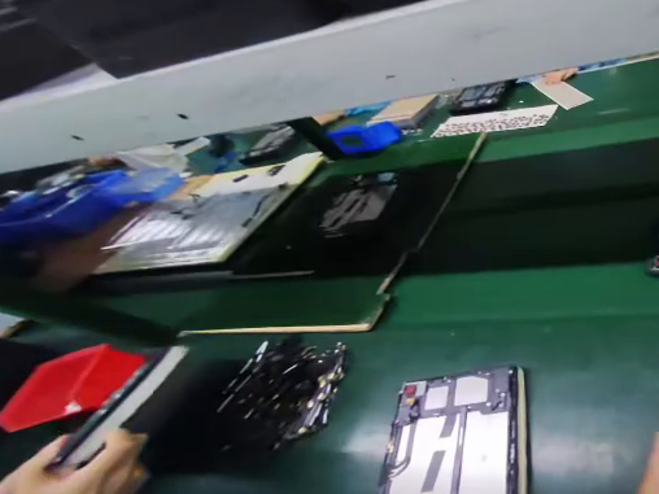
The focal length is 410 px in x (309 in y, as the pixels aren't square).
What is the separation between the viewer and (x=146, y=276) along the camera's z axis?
1.382 metres

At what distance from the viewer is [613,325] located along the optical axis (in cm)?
44.6

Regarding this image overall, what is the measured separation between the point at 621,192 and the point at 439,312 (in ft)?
1.265

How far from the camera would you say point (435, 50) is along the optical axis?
229mm

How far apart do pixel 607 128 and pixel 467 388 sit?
74.2cm

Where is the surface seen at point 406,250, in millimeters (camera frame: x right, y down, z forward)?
(111, 7, 813)

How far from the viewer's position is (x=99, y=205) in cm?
183.6

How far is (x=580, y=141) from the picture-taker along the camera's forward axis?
0.785 meters

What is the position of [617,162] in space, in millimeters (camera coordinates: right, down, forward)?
(453, -215, 642)

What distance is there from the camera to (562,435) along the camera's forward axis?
1.339 feet

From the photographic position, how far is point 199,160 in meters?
1.937

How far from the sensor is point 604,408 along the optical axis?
1.283ft

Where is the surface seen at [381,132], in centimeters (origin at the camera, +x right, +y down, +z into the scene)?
(10.9, -39.7, 122.7)

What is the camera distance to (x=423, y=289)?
2.339 ft
